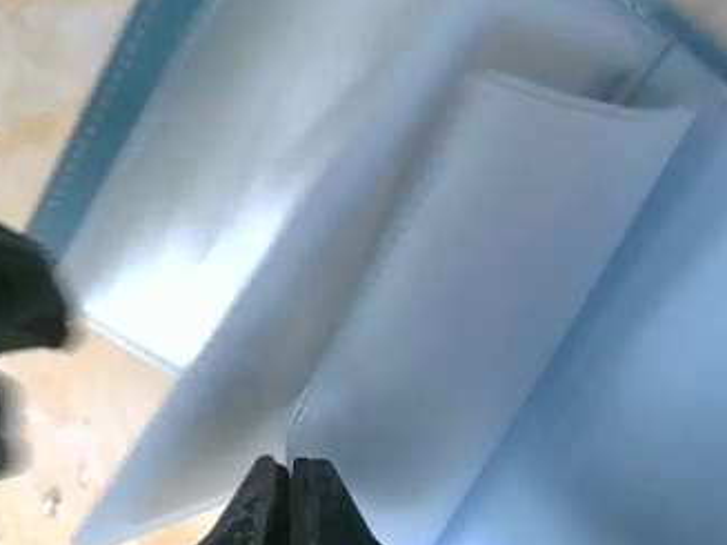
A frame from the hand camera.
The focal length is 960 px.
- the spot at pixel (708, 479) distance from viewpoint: 0.14 metres
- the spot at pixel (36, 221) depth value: 0.22 metres
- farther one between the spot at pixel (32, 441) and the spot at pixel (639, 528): the spot at pixel (32, 441)
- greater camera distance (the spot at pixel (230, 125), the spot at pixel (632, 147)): the spot at pixel (230, 125)
